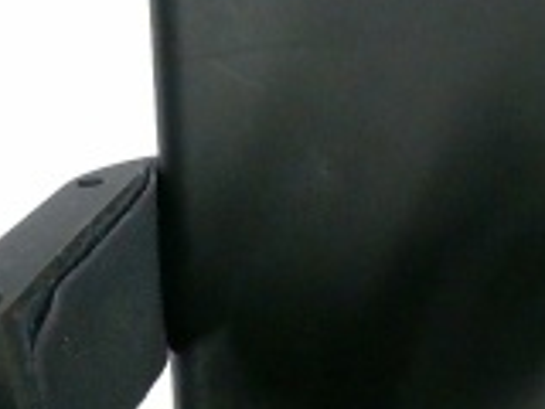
[request] What distance is there between point <321, 93> and the case at <468, 178>? Round it.
[reply] 2 cm
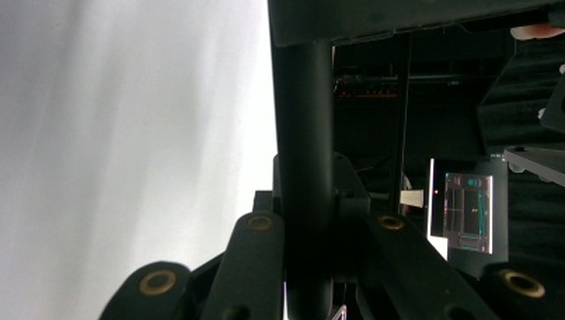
[request] What distance is there between point <372, 174> and the lit screen at <463, 207>? Round it.
[reply] 51 cm
